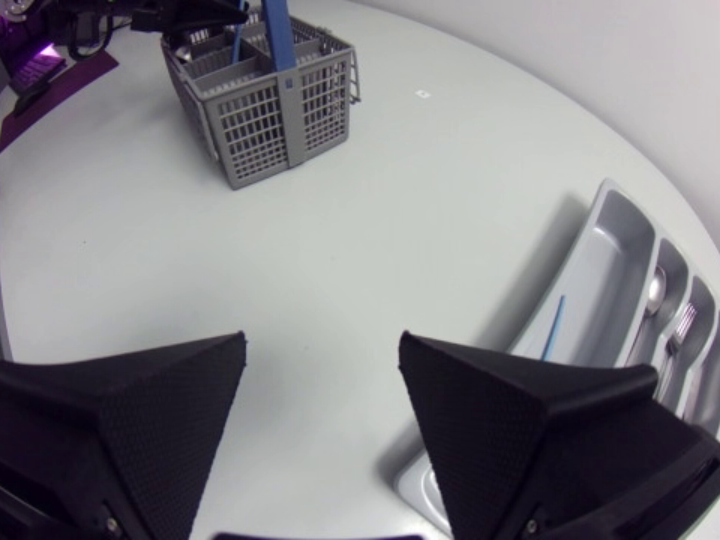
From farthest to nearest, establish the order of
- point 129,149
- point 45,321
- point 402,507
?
1. point 129,149
2. point 45,321
3. point 402,507

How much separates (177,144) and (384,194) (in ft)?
0.868

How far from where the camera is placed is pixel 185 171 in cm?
33.8

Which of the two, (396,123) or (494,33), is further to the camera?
(494,33)

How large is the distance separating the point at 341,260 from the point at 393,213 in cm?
7.1

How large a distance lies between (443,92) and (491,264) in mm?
285

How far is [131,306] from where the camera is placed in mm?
256

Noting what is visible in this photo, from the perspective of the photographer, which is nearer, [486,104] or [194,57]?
[194,57]

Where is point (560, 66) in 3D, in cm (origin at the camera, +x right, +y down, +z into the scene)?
(37.9, -36.0, 46.4)

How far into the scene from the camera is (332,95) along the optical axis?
0.978ft

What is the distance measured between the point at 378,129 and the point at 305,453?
345 millimetres

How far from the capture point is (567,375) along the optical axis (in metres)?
0.058

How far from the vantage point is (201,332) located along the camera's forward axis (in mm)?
252

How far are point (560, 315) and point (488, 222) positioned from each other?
0.116 m

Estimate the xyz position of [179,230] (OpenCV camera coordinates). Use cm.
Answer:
(-17.6, -3.8, 29.9)

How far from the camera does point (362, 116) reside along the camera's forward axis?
0.393 m

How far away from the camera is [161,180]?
0.331 meters

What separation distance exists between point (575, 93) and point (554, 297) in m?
0.497

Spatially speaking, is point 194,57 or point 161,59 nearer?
point 194,57

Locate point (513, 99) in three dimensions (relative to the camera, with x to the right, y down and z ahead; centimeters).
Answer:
(24.6, -25.8, 44.5)

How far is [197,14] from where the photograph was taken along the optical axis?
233mm

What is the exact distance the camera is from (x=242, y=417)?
0.223m

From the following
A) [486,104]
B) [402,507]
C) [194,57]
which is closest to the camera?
[402,507]
